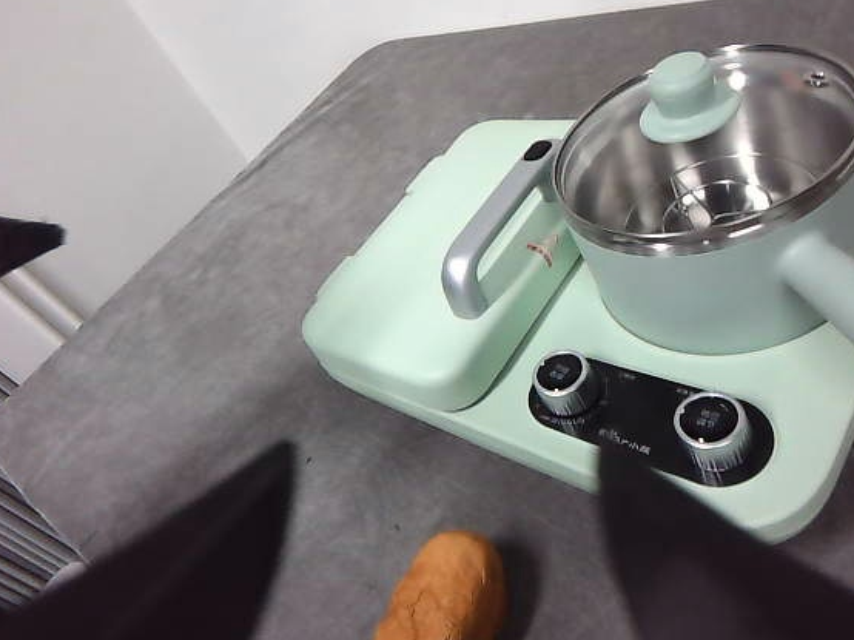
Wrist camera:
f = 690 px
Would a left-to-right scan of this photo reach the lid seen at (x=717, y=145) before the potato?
no
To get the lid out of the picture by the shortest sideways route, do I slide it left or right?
right
